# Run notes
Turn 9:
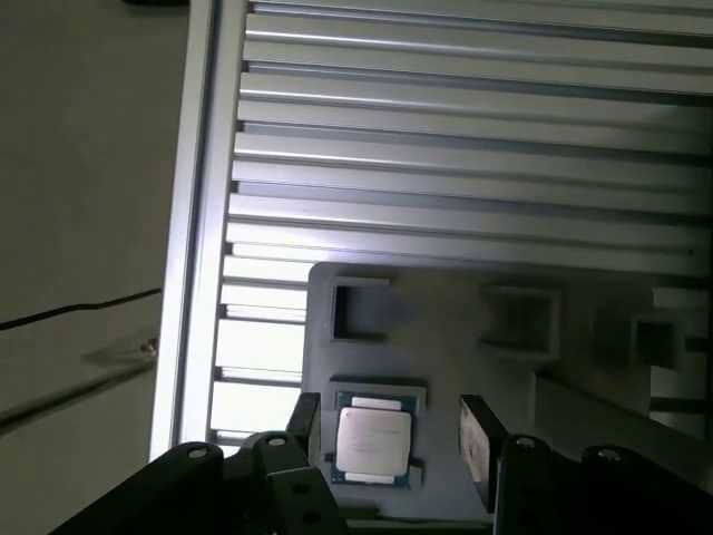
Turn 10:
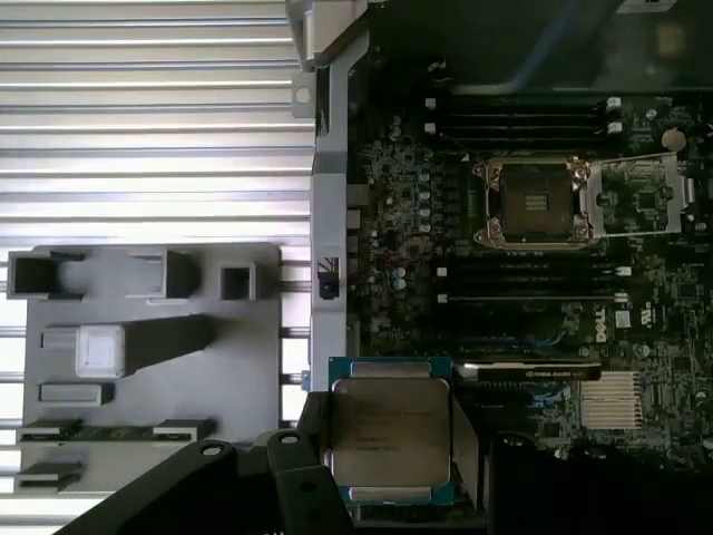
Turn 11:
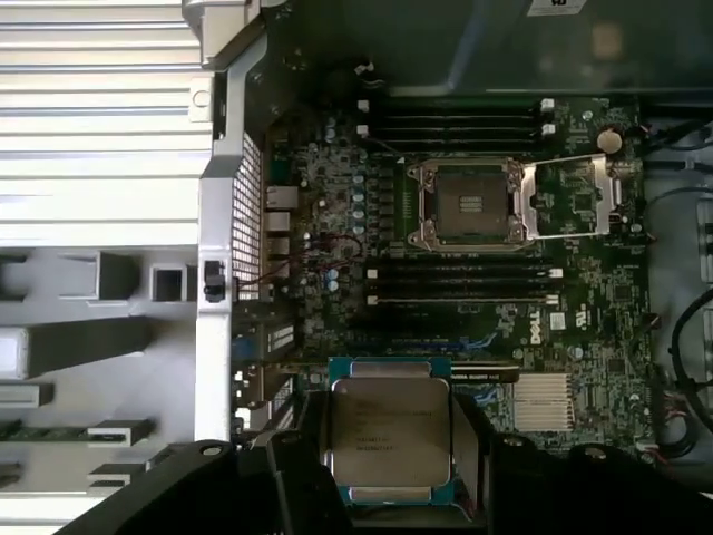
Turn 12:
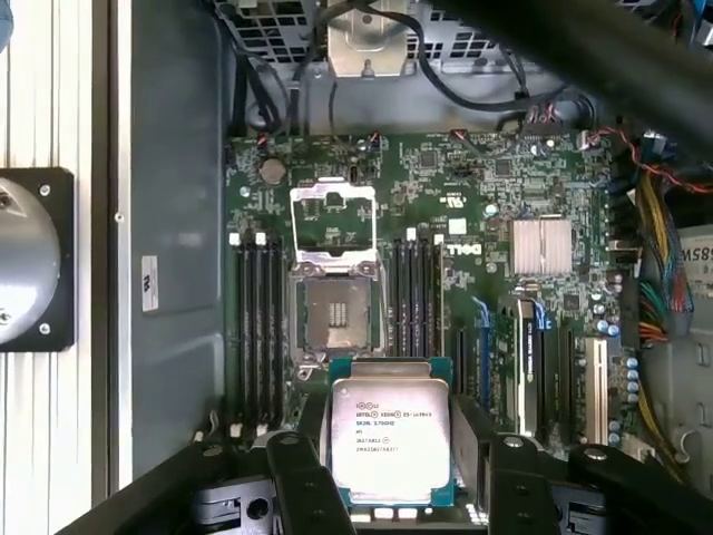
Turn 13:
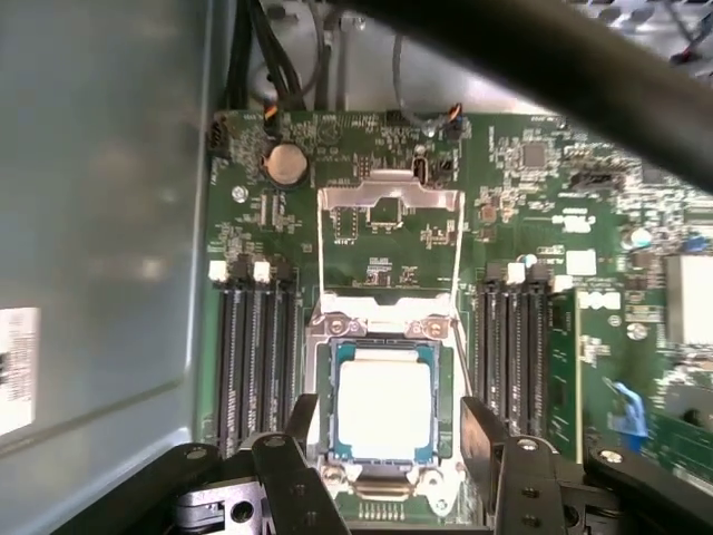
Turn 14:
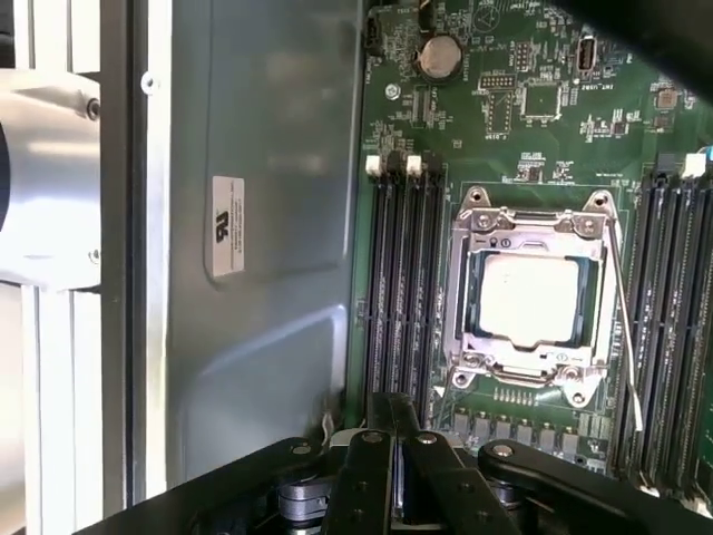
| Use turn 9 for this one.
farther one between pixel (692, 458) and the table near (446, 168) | the table near (446, 168) |
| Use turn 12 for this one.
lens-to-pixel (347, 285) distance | 34.3 centimeters |
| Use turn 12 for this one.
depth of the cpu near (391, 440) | 15.2 centimeters |
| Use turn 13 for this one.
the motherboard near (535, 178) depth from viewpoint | 21.6 centimeters |
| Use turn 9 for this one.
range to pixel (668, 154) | 28.4 centimeters |
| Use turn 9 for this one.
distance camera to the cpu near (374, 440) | 25.5 centimeters |
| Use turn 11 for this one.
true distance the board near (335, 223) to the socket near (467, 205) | 10.7 centimeters |
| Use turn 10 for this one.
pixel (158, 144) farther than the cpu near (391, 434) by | 23.2 centimeters |
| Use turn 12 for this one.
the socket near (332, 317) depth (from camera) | 34.5 centimeters |
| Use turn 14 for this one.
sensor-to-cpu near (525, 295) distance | 20.6 centimeters |
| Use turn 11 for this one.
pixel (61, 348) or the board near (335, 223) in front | pixel (61, 348) |
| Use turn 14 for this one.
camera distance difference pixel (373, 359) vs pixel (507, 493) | 13.5 centimeters |
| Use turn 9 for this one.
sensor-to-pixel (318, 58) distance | 28.6 centimeters |
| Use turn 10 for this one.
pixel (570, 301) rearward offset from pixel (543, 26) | 7.7 centimeters |
